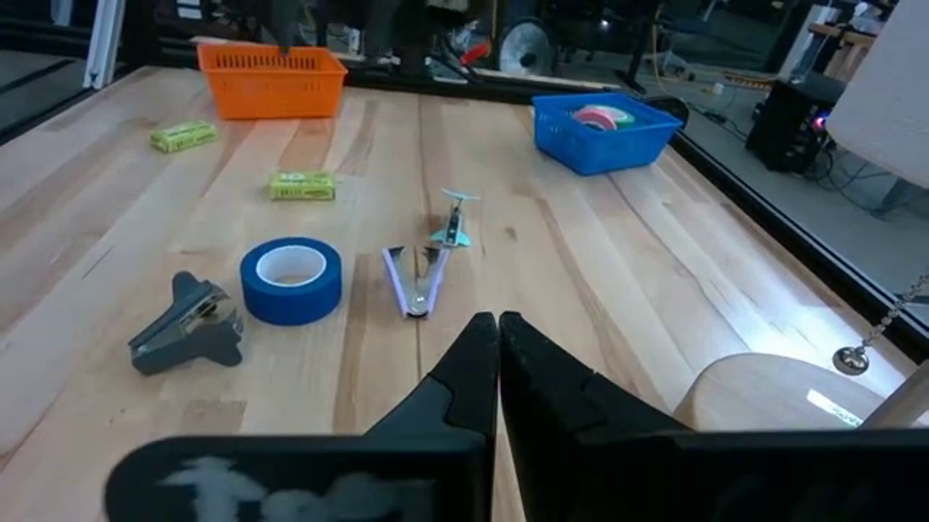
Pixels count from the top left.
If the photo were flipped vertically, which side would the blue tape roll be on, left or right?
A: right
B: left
B: left

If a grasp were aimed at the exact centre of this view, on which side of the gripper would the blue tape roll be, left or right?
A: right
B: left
B: left

